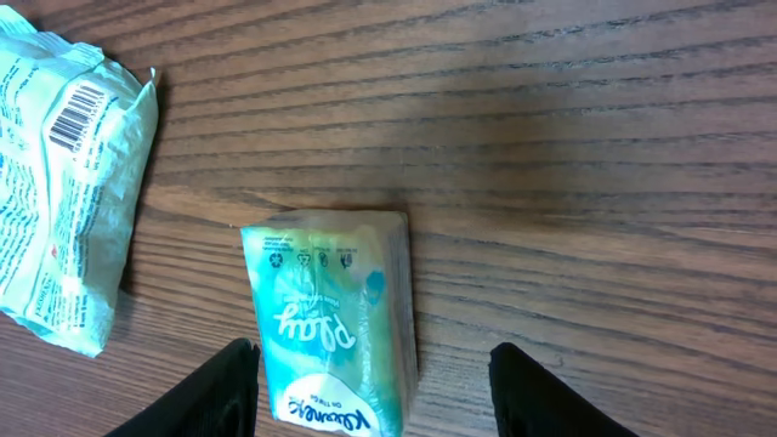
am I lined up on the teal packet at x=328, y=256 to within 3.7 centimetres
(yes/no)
yes

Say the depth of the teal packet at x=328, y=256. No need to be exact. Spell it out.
twelve centimetres

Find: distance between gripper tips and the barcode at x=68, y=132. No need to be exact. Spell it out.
fourteen centimetres

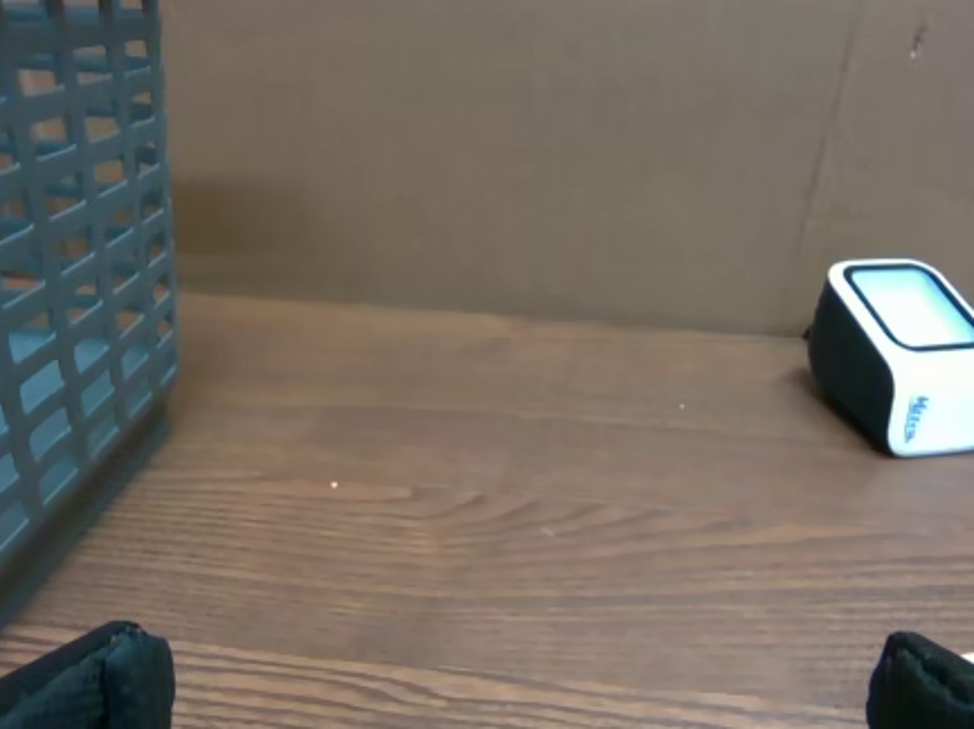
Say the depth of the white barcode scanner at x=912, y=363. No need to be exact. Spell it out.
forty-three centimetres

